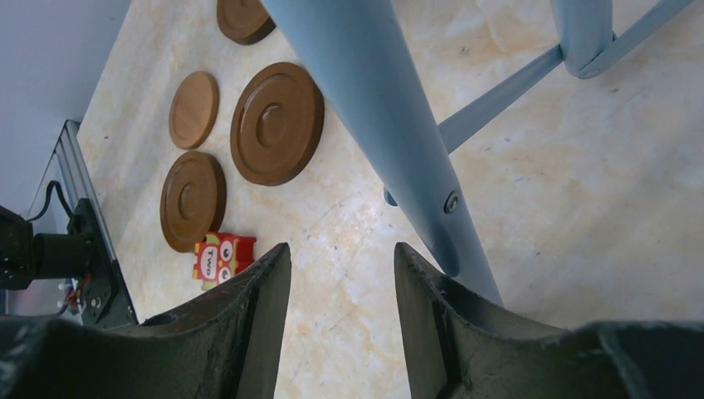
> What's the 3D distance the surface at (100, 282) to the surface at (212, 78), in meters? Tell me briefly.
That's roughly 0.323 metres.
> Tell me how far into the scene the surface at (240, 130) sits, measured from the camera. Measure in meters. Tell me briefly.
Roughly 0.341 metres from the viewpoint.
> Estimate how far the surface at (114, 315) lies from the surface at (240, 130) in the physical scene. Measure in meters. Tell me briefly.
Just about 0.320 metres.
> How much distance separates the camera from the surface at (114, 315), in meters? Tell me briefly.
Roughly 0.463 metres.
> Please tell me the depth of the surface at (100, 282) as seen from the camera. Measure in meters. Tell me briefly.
0.484 metres from the camera.
